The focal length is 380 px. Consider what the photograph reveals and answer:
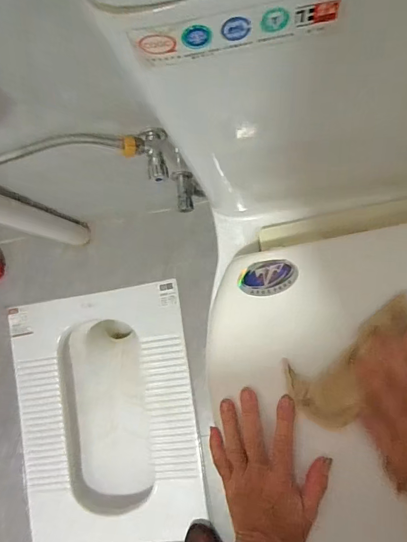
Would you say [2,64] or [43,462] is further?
[43,462]

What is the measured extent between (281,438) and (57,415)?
0.744m

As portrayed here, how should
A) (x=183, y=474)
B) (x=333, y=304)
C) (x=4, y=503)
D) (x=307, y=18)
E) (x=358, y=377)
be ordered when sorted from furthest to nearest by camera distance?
(x=4, y=503) > (x=183, y=474) > (x=333, y=304) > (x=358, y=377) > (x=307, y=18)

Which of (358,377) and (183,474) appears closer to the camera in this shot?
(358,377)

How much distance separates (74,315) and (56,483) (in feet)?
1.353

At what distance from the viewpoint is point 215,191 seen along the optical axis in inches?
18.08

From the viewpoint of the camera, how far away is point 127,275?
0.931m

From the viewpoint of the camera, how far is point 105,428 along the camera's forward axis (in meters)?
0.988

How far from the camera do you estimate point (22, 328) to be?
993mm

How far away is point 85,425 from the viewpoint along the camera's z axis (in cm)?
98.0

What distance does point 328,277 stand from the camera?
0.419m

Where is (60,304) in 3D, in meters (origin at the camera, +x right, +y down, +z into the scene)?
(-0.351, 0.084, 0.952)

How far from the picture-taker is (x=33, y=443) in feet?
3.072

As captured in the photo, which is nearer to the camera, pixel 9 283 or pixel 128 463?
pixel 128 463

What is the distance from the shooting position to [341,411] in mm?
355

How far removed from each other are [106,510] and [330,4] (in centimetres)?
103.7

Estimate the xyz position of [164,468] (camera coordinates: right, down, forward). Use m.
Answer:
(-0.089, 0.449, 0.847)

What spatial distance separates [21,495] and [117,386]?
36.5 centimetres

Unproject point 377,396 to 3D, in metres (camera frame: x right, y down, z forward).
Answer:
(0.165, 0.119, 0.346)

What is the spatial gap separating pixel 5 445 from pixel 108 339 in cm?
35.8

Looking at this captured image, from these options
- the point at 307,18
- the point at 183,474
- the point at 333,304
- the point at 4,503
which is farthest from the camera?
the point at 4,503

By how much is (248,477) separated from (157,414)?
1.723 feet

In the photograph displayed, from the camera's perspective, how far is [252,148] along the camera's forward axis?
43.5cm
